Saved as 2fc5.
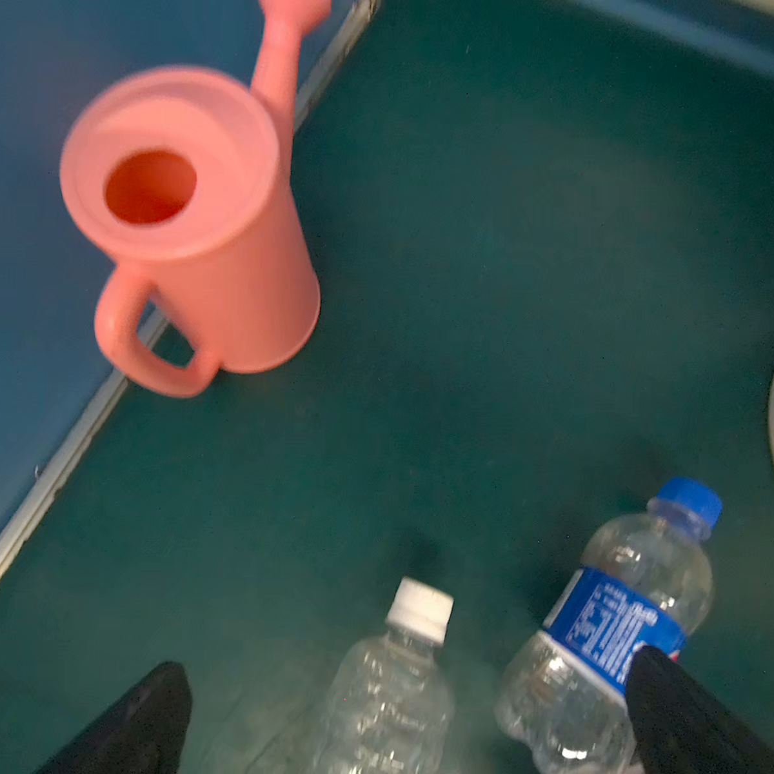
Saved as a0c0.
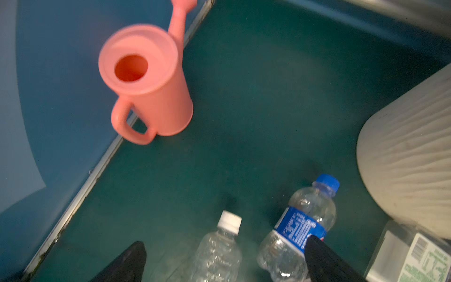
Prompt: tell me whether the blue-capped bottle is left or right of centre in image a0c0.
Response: right

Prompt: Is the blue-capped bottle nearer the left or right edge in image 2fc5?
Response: right

